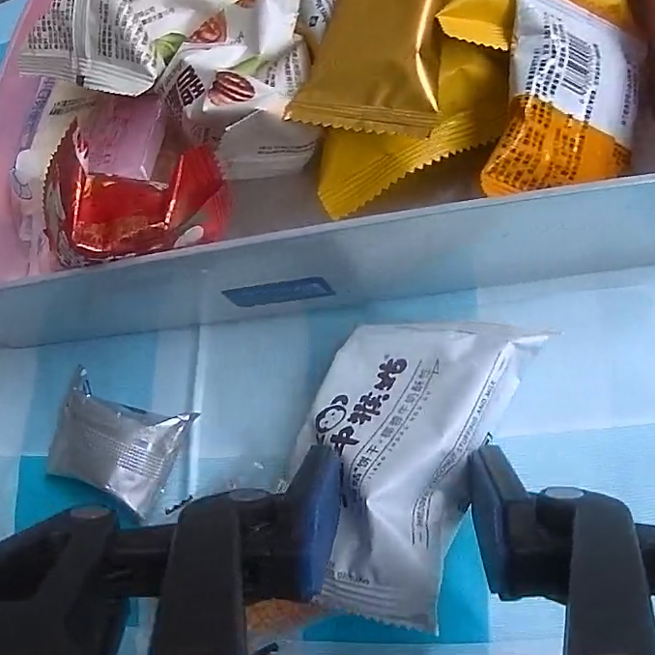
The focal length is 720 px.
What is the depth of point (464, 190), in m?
0.223
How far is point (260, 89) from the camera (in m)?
0.196
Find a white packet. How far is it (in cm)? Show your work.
Location: (407, 398)
Opposite edges: (338, 608), (447, 323)
Size in pixels = sqrt((447 - 338)^2 + (608 - 323)^2) = 305 px
Physical size ≈ 6.3 cm
Distance = focal length * physical size / size in pixels = 720 * 6.3 / 305 = 14.9 cm
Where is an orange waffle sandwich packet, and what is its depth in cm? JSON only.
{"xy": [573, 62], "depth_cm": 19.1}
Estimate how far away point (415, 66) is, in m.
0.194
